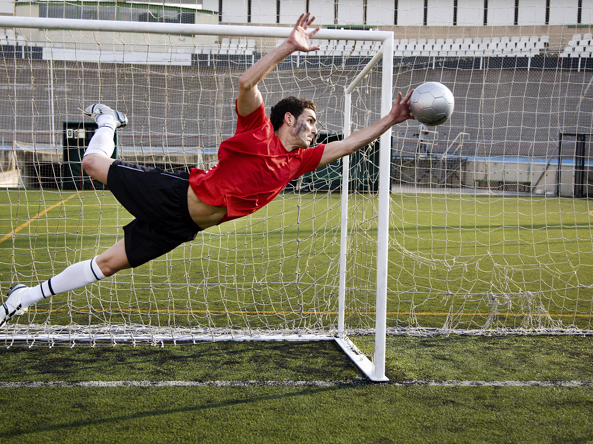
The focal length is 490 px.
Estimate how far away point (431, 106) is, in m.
2.97
